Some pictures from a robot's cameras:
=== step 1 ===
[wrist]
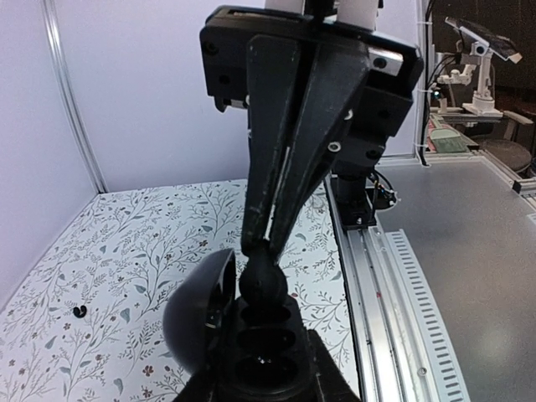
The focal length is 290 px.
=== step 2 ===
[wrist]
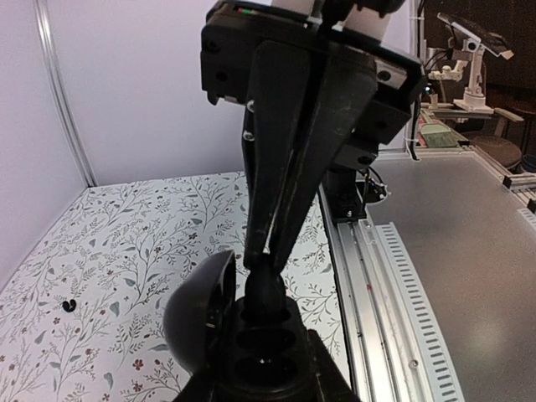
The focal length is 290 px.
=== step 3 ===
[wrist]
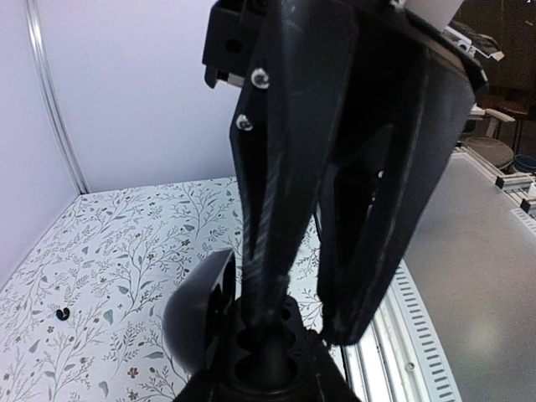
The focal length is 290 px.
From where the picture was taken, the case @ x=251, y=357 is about 6.3 cm away.
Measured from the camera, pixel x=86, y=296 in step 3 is 42.8 cm away.
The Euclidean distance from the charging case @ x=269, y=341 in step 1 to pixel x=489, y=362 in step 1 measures 37.4 cm.
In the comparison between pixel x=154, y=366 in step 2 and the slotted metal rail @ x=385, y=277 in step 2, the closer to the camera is pixel x=154, y=366 in step 2.
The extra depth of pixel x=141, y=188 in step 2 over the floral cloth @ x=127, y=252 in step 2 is 23.0 cm.
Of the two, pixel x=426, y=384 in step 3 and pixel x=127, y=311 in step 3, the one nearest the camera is pixel x=426, y=384 in step 3.
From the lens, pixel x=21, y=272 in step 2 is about 48.5 cm away.
